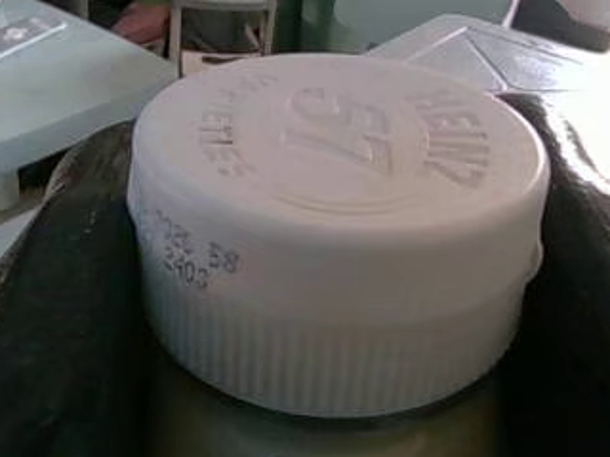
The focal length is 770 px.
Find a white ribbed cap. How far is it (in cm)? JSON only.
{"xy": [336, 210], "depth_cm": 5.8}
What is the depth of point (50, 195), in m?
0.074
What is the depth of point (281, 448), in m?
0.064
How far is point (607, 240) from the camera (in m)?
0.063
